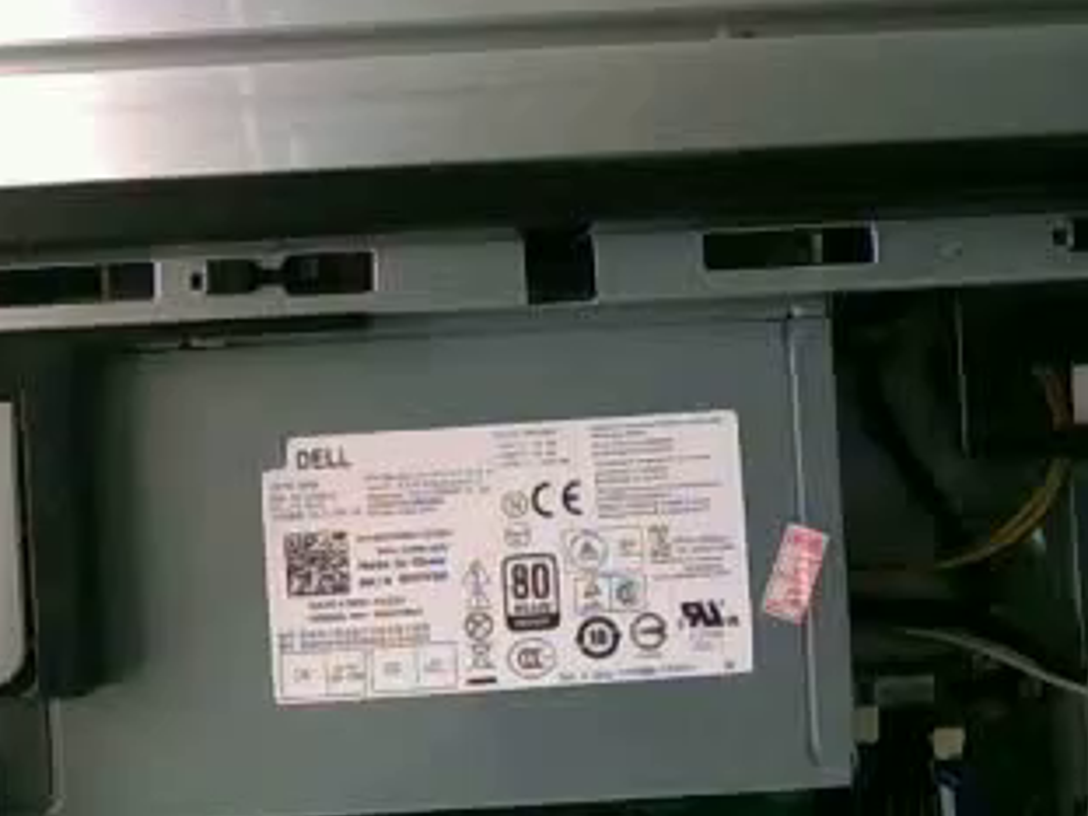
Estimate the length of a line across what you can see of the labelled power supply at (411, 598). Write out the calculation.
True span ≈ 7.8 cm
Endpoints: (397, 324), (422, 807)
Apparent span = √((422 - 397)² + (807 - 324)²) = 484 px
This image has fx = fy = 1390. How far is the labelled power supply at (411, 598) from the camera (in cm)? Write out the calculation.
Distance from the camera = focal length × true span / apparent span = 1390 × 7.8 / 484 = 22.4 cm
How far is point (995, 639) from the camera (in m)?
0.365
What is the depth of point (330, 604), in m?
0.223
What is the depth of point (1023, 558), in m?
0.373
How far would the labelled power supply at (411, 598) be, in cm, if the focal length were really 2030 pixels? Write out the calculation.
Distance from the camera = focal length × true span / apparent span = 2030 × 7.8 / 484 = 32.7 cm
